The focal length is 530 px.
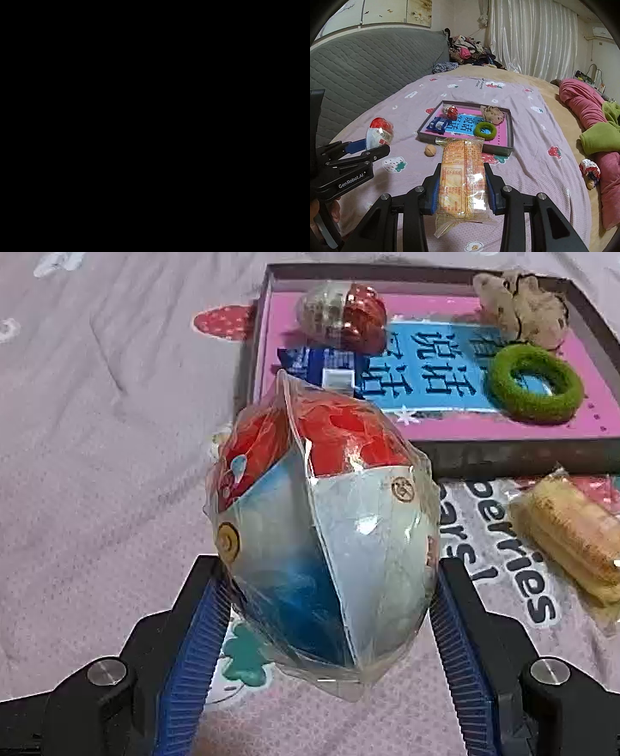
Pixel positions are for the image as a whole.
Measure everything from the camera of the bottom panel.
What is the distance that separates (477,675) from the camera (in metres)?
0.09

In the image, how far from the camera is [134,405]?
0.37m

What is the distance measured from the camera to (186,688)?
87 millimetres

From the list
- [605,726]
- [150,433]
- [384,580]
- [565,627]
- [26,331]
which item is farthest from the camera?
[26,331]

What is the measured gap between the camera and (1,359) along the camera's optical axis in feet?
1.29

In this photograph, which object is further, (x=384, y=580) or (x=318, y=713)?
(x=318, y=713)

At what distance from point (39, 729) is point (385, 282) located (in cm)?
47.7

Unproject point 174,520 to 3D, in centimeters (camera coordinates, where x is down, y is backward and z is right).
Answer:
(1.1, -30.7, -7.9)

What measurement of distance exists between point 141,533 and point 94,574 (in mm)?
38

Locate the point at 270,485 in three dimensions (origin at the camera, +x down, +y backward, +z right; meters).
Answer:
(-0.003, -0.105, -0.008)

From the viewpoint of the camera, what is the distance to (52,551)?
28.4 cm

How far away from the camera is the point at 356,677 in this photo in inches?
4.06

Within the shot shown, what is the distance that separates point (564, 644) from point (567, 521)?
0.232ft

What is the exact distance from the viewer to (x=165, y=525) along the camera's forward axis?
0.993ft

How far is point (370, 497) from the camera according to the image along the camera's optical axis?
0.10 metres

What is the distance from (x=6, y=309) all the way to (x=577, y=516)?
1.727 feet

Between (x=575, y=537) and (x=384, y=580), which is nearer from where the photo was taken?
(x=384, y=580)
